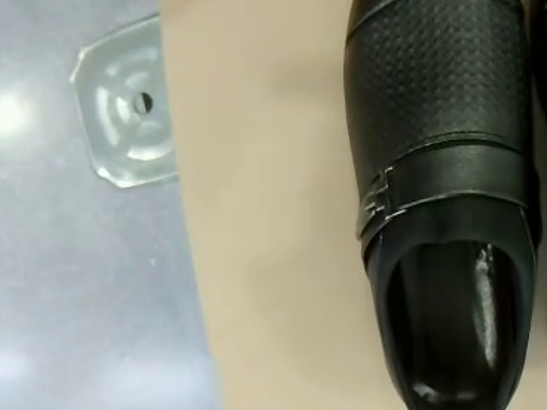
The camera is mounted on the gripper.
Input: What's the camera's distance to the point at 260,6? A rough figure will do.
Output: 282mm
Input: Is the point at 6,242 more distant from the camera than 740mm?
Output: yes
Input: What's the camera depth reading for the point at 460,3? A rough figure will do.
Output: 220mm
